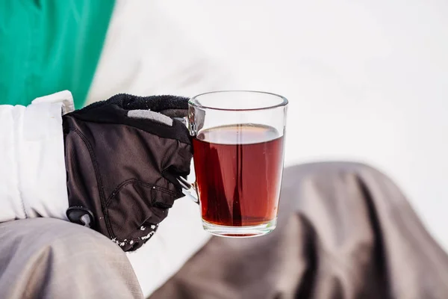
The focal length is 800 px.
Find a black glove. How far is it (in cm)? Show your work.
Location: (125, 164)
Edges: (106, 235), (145, 97)
Size in the image = √((145 − 106)² + (235 − 97)²) = 143 px
True size ≈ 11.2 cm
Distance from the camera = focal length × true size ÷ size in the image = 800 × 11.2 ÷ 143 = 62.7 cm
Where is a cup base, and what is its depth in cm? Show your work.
Location: (240, 229)
Edges: (204, 229), (275, 228)
Size in the image = √((275 − 204)² + (229 − 228)²) = 71 px
True size ≈ 5.4 cm
Distance from the camera = focal length × true size ÷ size in the image = 800 × 5.4 ÷ 71 = 60.8 cm
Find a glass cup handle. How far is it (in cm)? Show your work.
Location: (189, 189)
Edges: (179, 176), (198, 203)
Size in the image = √((198 − 179)² + (203 − 176)²) = 33 px
True size ≈ 2.7 cm
Distance from the camera = focal length × true size ÷ size in the image = 800 × 2.7 ÷ 33 = 65.5 cm
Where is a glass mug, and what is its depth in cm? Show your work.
Location: (237, 161)
Edges: (237, 90), (237, 235)
Size in the image = 235 − 90 = 145 px
True size ≈ 10.9 cm
Distance from the camera = focal length × true size ÷ size in the image = 800 × 10.9 ÷ 145 = 60.1 cm
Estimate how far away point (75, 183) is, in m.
0.621
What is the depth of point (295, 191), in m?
0.728
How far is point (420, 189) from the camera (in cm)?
77.0
